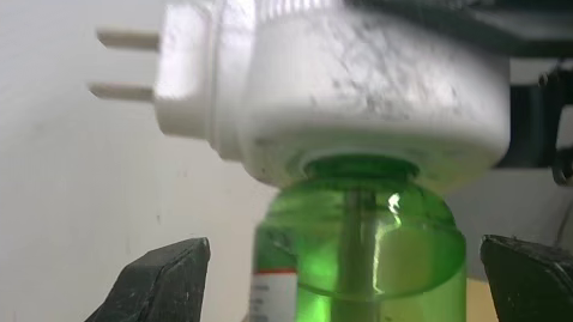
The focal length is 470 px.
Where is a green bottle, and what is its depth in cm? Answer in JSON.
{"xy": [362, 311], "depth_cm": 8.8}
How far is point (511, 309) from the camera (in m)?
0.090
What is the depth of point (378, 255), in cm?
8.5
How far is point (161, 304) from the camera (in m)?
0.073
